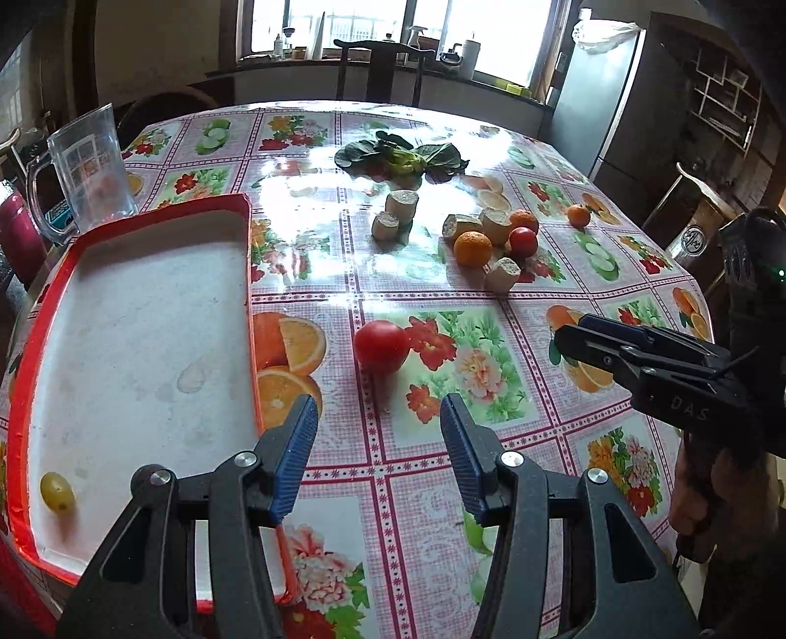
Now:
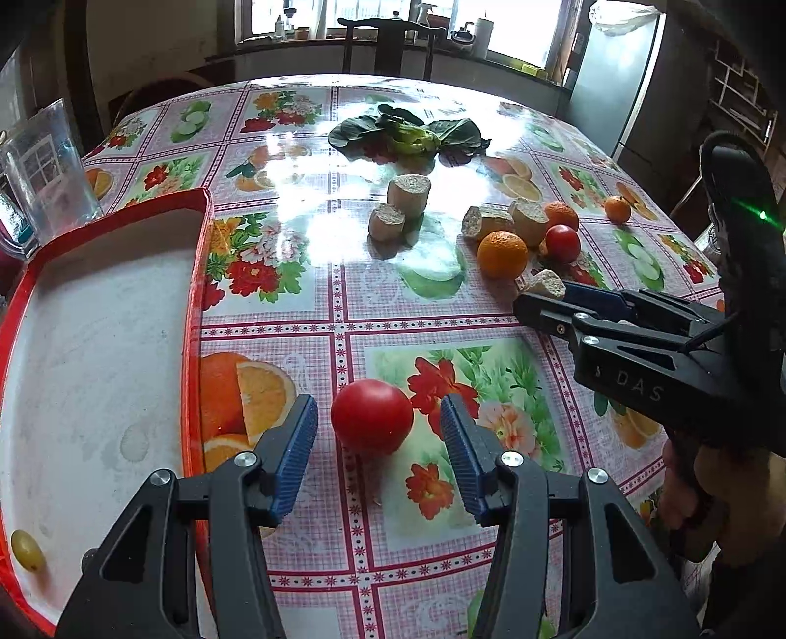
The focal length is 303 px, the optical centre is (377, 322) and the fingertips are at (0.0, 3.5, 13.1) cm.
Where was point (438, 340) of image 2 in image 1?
[425, 306]
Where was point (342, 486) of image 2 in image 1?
[360, 398]
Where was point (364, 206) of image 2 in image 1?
[367, 214]
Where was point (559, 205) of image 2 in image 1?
[522, 212]
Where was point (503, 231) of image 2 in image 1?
[473, 231]
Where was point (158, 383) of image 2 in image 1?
[212, 335]
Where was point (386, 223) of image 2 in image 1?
[385, 225]
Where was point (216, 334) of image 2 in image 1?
[261, 300]
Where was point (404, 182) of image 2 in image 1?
[398, 196]
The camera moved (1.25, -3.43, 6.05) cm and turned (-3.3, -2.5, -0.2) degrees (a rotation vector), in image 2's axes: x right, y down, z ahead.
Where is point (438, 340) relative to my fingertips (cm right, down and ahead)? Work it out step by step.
Same point in image 1: (425, 306)
Lens distortion: small
Corrected for the turn = (425, 306) rotated by (3.3, 2.5, 0.2) degrees = (439, 288)
Parallax in y = 288 − 340 = -52 px
Pixels from centre = 288 − 322 = -34 px
Depth = (focal length × move down − pixels from centre × move ahead) ÷ parallax = (303 × (-3.43) − (-34) × 6.05) ÷ (-52) = (-1039.29 − (-205.7)) ÷ (-52) = -833.59 ÷ (-52) = 16.0 cm
Right of the camera = (x − centre x) × depth ÷ focal length = (438 − 377) × 16.0 ÷ 303 = 3.2 cm
Down from the camera = (y − centre y) × depth ÷ focal length = (340 − 322) × 16.0 ÷ 303 = 1.0 cm
From the fingertips = (right, down, depth) − fingertips = (3.2, 1.0, 16.0) − (0.0, 3.5, 13.1) = (3.2, -2.5, 2.9) cm
If I closed now, would that point be between the fingertips? no
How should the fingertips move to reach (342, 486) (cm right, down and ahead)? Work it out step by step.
Same point in image 1: (360, 398)
Lens distortion: too large to triangulate
Estimated depth ≈ 11.3 cm
Right of the camera ≈ -1.5 cm
Down from the camera ≈ 6.9 cm
From the fingertips = (right, down, depth) − fingertips = (-1.5, 6.9, 11.3) − (0.0, 3.5, 13.1) = (-1.5, 3.4, -1.8) cm
If I closed now, would that point be between the fingertips? no
